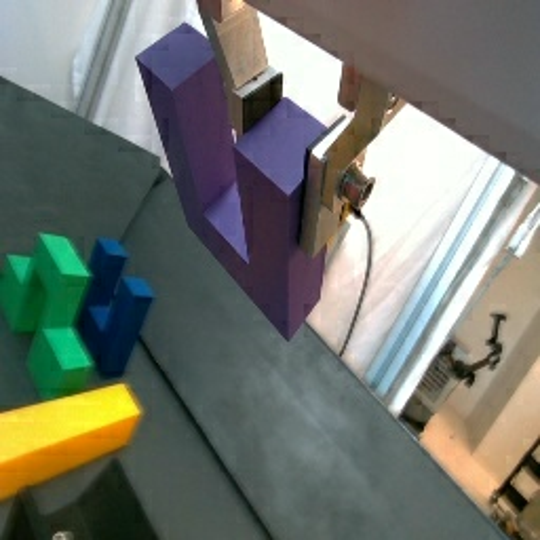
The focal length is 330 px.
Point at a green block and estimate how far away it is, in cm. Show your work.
Pixel: (60, 363)
Edge pixels: (31, 370), (87, 351)
Apparent size = sqrt((87 - 31)^2 + (370 - 351)^2) = 59 px
Actual size ≈ 6.2 cm
Depth = focal length * actual size / apparent size = 330 * 6.2 / 59 = 34.7 cm
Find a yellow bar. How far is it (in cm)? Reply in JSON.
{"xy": [43, 441], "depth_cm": 27.6}
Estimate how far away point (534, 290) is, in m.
3.464
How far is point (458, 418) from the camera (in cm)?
376.7
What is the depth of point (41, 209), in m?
0.475
